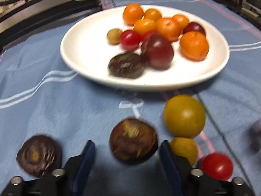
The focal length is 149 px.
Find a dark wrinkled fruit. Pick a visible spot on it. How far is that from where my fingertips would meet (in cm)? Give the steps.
Where the fingertips would meet: pixel (126, 146), depth ≈ 13.1 cm
Dark wrinkled fruit: pixel (134, 141), depth ≈ 11.4 cm
Ahead = object depth - fingertip depth = 11.4 - 13.1 = -1.7 cm
Right of the fingertips ≈ 0.6 cm
Down from the fingertips ≈ -0.8 cm
Distance = √(ahead² + right² + down²) = √((-1.7)² + 0.6² + (-0.8)²) = 2.0 cm
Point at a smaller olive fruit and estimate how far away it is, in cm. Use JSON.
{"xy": [184, 149], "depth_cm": 10.6}
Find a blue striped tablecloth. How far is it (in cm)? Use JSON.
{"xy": [20, 93], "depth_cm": 18.6}
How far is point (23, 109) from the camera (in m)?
0.166
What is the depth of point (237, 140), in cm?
12.2
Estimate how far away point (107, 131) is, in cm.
14.1
